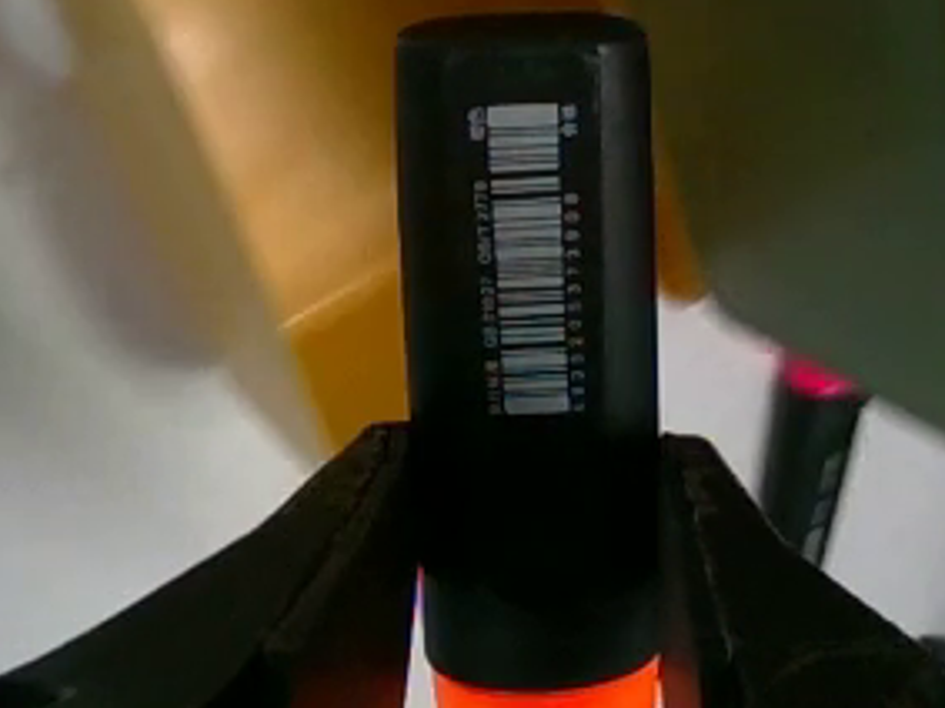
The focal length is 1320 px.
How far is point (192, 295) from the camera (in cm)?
26.5
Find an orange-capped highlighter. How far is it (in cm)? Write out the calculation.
Position in the image: (525, 208)
Endpoints: (412, 451), (652, 441)
Apparent span = √((652 - 412)² + (451 - 441)²) = 240 px
True span ≈ 2.6 cm
Distance from the camera = focal length · true span / apparent span = 1320 · 2.6 / 240 = 14.3 cm
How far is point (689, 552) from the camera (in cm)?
10.5
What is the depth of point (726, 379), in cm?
36.6
